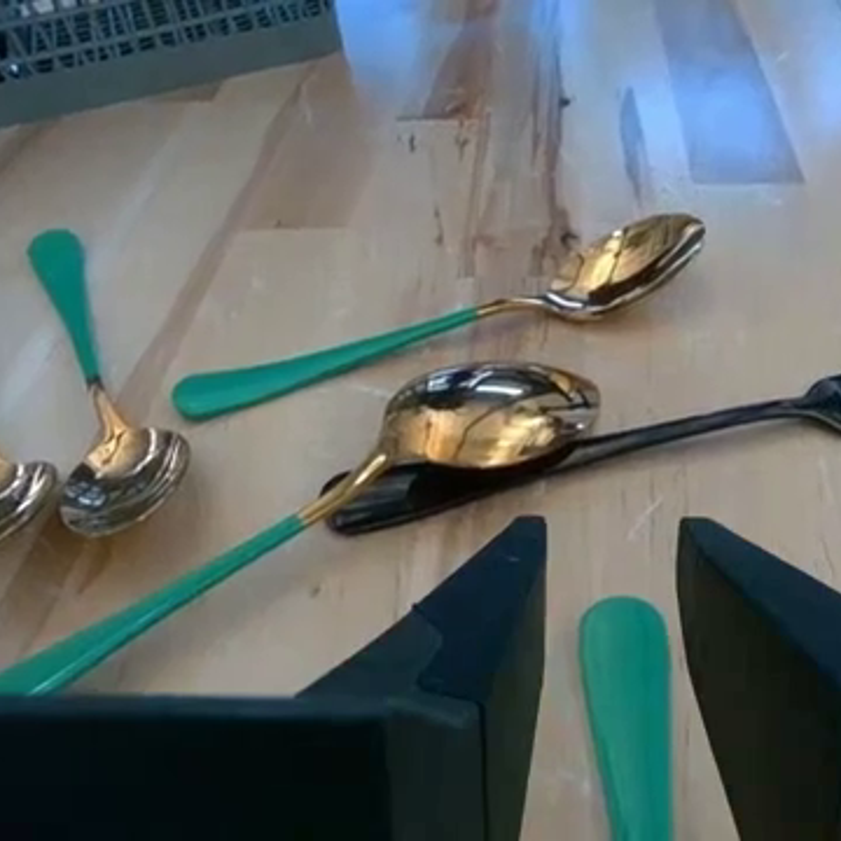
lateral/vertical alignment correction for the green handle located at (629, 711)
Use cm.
right by 1.2, down by 5.6

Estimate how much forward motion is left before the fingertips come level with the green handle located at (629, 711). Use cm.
3.4

